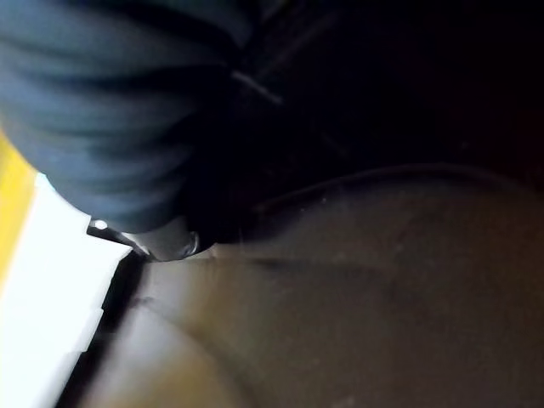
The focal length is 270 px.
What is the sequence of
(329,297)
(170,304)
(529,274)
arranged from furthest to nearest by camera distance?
1. (170,304)
2. (329,297)
3. (529,274)

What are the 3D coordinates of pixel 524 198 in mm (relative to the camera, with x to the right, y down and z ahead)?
(74, -5, 74)

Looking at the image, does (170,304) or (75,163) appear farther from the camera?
(170,304)

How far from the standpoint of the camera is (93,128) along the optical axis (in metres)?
0.066

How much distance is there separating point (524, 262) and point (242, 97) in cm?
9.1

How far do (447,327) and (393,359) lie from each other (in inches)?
0.66

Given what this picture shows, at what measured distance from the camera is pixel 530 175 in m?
0.081

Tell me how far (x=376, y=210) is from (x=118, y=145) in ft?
0.276

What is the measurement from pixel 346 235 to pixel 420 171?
32 mm

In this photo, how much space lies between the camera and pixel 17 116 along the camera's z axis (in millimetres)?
67

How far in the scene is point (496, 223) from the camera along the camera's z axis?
0.075 meters

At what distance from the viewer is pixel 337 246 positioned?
0.098 meters

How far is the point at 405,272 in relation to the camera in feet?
0.276

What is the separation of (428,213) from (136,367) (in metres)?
0.147

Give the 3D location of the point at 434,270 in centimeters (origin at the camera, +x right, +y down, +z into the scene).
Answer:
(5.2, 1.6, 8.0)

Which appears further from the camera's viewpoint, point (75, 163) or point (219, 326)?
point (219, 326)

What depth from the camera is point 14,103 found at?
63 mm

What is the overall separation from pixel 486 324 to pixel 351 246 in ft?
0.134

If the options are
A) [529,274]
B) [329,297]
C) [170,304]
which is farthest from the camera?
[170,304]

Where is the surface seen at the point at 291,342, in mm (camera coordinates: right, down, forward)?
(11, 44, 94)

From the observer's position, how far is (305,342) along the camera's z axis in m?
0.091

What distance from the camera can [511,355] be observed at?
6.2 cm

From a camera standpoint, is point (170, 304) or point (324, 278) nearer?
point (324, 278)
